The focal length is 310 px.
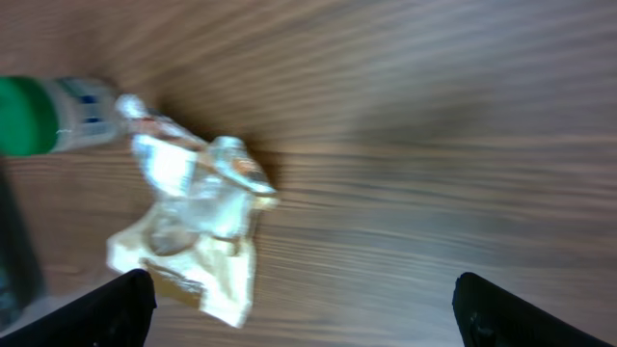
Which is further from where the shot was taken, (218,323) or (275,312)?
(218,323)

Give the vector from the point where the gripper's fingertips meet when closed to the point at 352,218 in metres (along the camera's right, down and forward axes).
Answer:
(0.037, 0.002, 0.154)

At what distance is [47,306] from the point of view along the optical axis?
49.9 cm

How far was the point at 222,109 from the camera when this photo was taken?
269 millimetres

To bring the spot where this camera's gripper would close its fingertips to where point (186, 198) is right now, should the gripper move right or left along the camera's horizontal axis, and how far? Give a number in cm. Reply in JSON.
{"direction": "left", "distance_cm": 10.3}

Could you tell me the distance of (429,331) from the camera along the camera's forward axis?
24.9 centimetres

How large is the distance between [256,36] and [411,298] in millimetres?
238

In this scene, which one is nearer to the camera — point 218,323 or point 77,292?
point 218,323

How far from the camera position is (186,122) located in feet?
0.946

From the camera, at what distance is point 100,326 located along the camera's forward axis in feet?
0.235

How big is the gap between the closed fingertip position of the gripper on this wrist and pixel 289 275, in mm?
204

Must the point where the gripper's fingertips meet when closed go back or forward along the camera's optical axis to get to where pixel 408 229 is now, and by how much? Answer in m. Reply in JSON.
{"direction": "forward", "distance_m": 0.139}

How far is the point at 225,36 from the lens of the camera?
0.250 meters

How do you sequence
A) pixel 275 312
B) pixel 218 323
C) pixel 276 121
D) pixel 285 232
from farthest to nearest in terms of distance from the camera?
pixel 218 323 → pixel 275 312 → pixel 285 232 → pixel 276 121

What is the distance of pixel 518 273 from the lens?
0.211 metres

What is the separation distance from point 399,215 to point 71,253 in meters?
0.446

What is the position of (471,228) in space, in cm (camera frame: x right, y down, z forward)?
(11.5, 3.9, 21.5)

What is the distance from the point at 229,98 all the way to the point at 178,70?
2.27 inches

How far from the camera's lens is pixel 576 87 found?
174 mm

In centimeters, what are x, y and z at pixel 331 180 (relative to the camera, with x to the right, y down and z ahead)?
(2.0, 0.7, 24.7)

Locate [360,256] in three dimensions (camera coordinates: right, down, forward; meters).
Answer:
(0.044, 0.069, 0.255)

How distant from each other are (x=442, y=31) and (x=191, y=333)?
39.9 cm

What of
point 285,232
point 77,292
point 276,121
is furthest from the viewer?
point 77,292

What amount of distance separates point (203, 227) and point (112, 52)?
0.193 meters

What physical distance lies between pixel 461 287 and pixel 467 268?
0.154m

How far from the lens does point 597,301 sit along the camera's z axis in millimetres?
198

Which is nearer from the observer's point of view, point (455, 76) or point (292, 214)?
point (455, 76)
